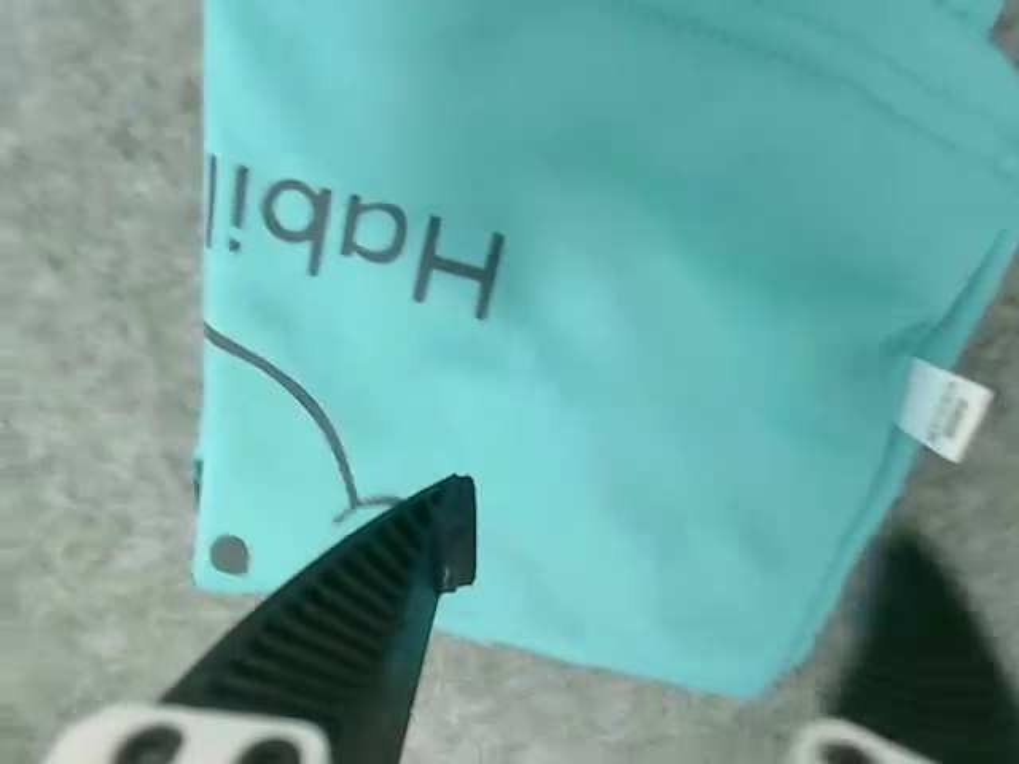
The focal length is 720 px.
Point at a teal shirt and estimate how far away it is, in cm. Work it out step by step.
Location: (637, 239)
Edges: (204, 347), (962, 347)
Size in the image = 962 - 204 = 758 px
True size ~ 18.0 cm
Distance = focal length * true size / size in the image = 720 * 18.0 / 758 = 17.1 cm
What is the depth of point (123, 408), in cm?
18.9
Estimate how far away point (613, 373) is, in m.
0.17
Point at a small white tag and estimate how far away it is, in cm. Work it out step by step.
Location: (940, 414)
Edges: (921, 443), (955, 374)
Size in the image = sqrt((955 - 921)**2 + (443 - 374)**2) = 77 px
True size ~ 1.8 cm
Distance = focal length * true size / size in the image = 720 * 1.8 / 77 = 16.8 cm
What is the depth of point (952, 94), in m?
0.15
